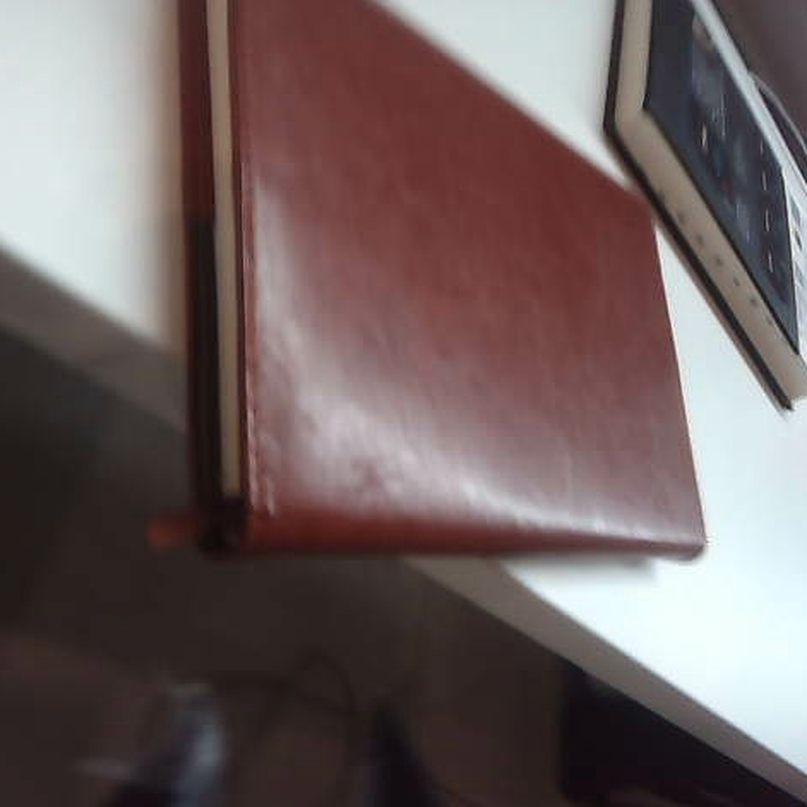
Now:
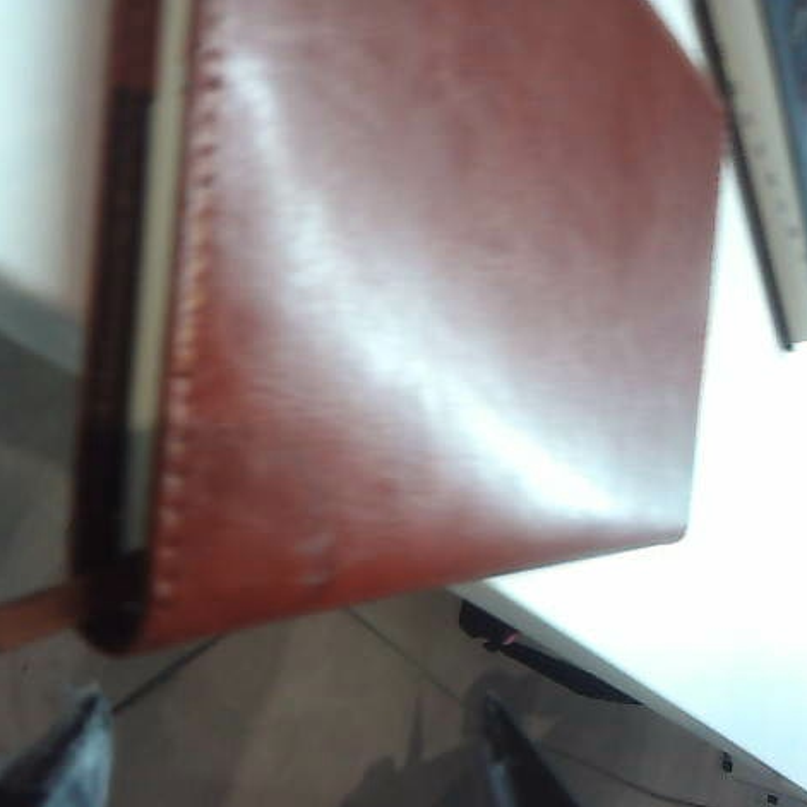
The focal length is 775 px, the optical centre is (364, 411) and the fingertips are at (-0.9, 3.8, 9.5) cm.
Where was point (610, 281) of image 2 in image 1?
[566, 327]
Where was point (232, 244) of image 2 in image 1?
[273, 301]
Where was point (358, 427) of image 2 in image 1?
[377, 420]
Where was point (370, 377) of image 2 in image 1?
[380, 388]
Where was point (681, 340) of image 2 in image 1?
[647, 375]
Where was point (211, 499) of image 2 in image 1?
[281, 450]
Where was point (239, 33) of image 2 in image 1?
[261, 172]
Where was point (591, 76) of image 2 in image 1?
[518, 186]
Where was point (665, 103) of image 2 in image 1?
[589, 204]
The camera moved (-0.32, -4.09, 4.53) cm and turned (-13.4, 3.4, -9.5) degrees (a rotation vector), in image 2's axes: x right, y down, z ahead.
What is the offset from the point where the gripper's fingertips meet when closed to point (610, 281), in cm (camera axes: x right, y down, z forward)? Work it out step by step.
Same point in image 1: (566, 327)
Lens distortion: small
With the camera's turn undone = (566, 327) rotated by (13.4, -3.4, 9.5) degrees = (553, 172)
Parallax in y = 172 - 281 = -109 px
Pixels from centre = 172 - 411 = -239 px
Depth = (focal length * move down - pixels from centre * move ahead) / parallax = (775 * (-4.09) - (-239) * 4.53) / (-109) = (-3169.75 - (-1082.67)) / (-109) = -2087.08 / (-109) = 19.1 cm
Right of the camera = (x - centre x) * depth / focal length = (610 - 364) * 19.1 / 775 = 6.1 cm
Down from the camera = (y - centre y) * depth / focal length = (281 - 411) * 19.1 / 775 = -3.2 cm
Offset = (right, down, depth) - fingertips = (6.1, -3.2, 19.1) - (-0.9, 3.8, 9.5) = (7.0, -7.0, 9.6) cm
Between the fingers? no
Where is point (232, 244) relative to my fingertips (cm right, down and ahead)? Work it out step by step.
Same point in image 1: (273, 301)
Lens distortion: small
With the camera's turn undone = (273, 301) rotated by (13.4, -3.4, 9.5) degrees = (255, 86)
Parallax in y = 86 - 244 = -158 px
Pixels from centre = 86 - 411 = -325 px
Depth = (focal length * move down - pixels from centre * move ahead) / parallax = (775 * (-4.09) - (-325) * 4.53) / (-158) = (-3169.75 - (-1472.25)) / (-158) = -1697.5 / (-158) = 10.7 cm
Right of the camera = (x - centre x) * depth / focal length = (232 - 364) * 10.7 / 775 = -1.8 cm
Down from the camera = (y - centre y) * depth / focal length = (244 - 411) * 10.7 / 775 = -2.3 cm
Offset = (right, down, depth) - fingertips = (-1.8, -2.3, 10.7) - (-0.9, 3.8, 9.5) = (-0.9, -6.1, 1.2) cm
Between the fingers? no
